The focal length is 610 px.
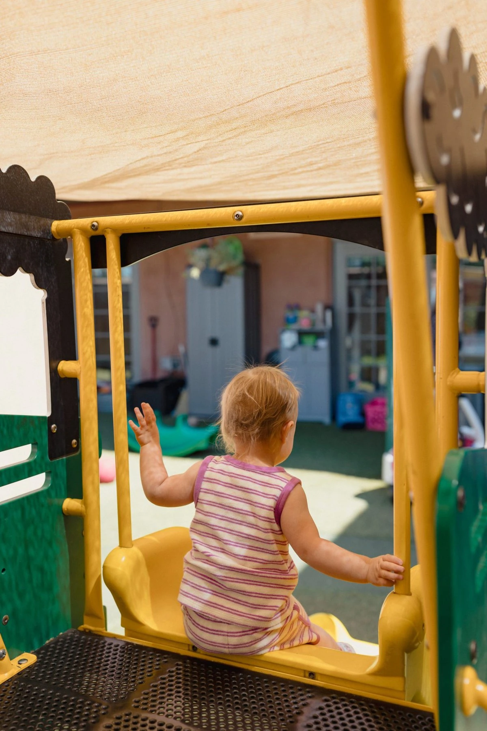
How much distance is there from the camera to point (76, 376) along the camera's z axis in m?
1.49

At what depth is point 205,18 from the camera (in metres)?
1.05

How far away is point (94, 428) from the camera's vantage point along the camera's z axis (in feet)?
4.84

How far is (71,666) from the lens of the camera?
1.28 m

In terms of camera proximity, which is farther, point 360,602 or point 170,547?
point 360,602

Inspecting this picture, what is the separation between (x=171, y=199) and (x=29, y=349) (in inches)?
59.7

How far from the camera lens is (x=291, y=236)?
307 inches

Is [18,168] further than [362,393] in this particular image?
No

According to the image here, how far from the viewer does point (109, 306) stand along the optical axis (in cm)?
143

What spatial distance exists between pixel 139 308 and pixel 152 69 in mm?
7210

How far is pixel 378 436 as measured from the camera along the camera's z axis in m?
6.48

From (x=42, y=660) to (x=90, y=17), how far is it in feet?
4.17

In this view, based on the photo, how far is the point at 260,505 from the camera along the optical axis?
127cm

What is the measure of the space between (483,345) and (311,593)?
15.6 ft

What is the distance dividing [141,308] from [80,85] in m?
7.09

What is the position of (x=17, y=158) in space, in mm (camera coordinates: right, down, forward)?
(-687, -628, 1848)

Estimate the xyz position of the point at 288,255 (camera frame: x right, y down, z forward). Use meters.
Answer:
(0.58, -1.40, 7.74)

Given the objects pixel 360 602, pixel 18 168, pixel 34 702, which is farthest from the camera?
pixel 360 602

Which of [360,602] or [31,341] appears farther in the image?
[360,602]

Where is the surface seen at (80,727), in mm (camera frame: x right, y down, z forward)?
(-291, 643, 1083)

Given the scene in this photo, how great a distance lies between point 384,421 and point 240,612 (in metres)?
5.84

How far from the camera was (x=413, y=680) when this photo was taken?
1.19m

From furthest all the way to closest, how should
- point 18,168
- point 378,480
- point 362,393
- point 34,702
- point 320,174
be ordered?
point 362,393
point 378,480
point 320,174
point 18,168
point 34,702
